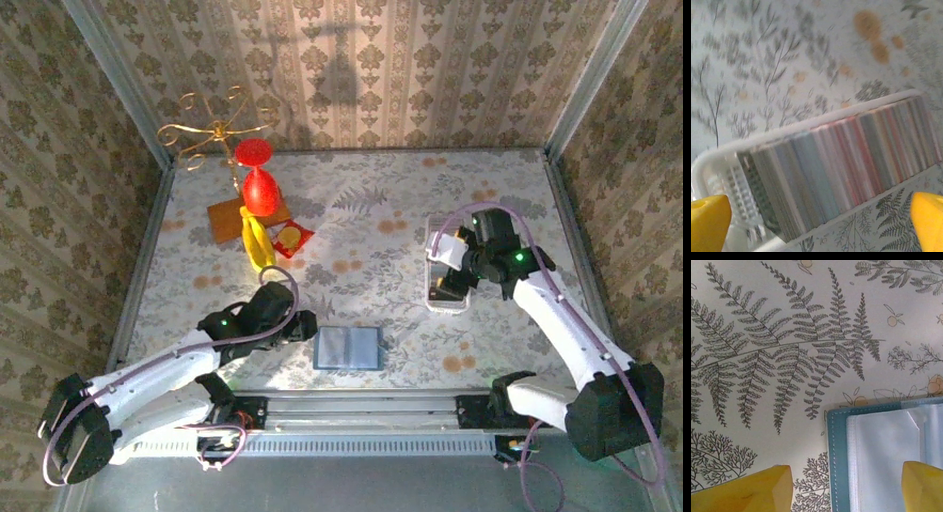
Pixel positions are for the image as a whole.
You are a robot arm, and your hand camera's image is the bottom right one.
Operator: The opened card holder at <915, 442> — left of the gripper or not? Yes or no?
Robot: No
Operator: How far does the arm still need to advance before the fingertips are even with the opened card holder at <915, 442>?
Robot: Approximately 7.1cm.
